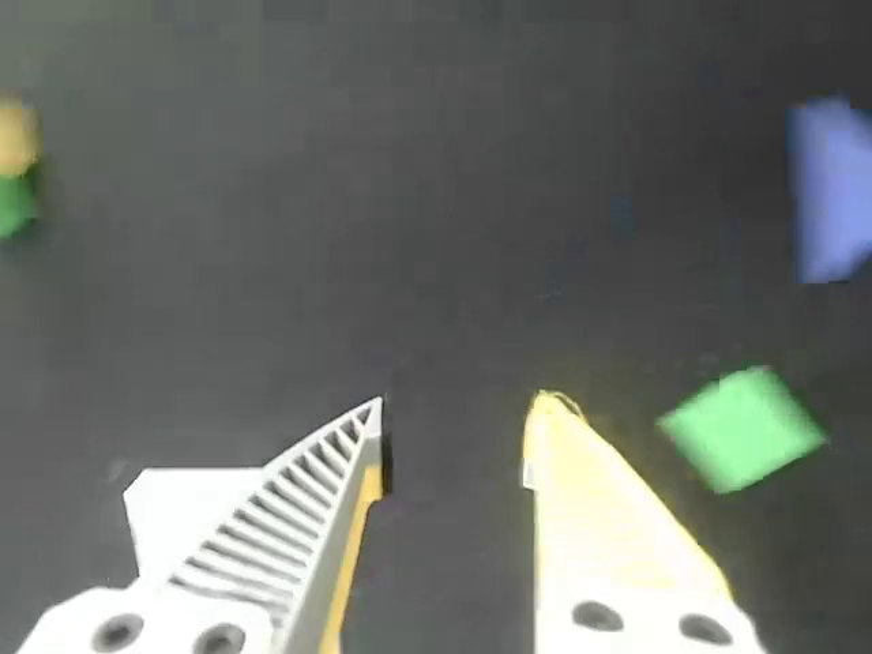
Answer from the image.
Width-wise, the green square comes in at 4.5 cm.
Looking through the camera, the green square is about 23.7 cm away.
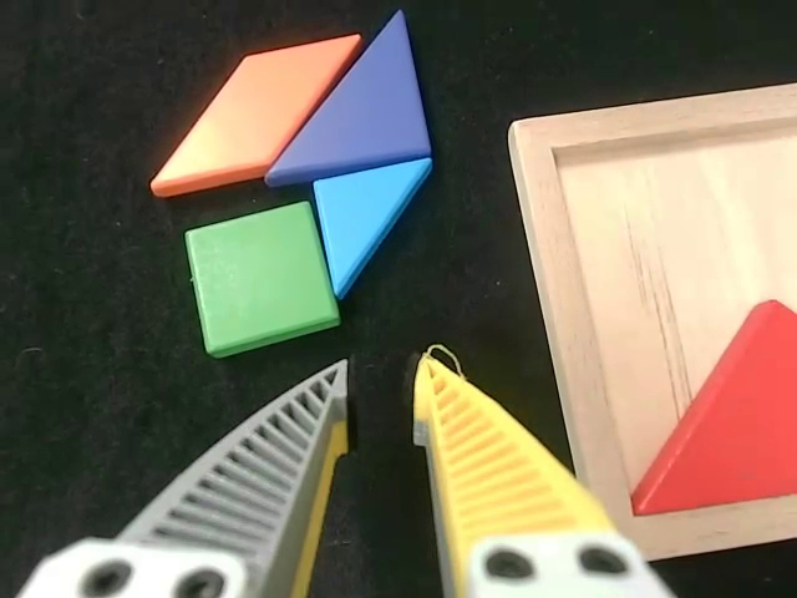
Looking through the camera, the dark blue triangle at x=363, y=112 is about 15.8 cm away.
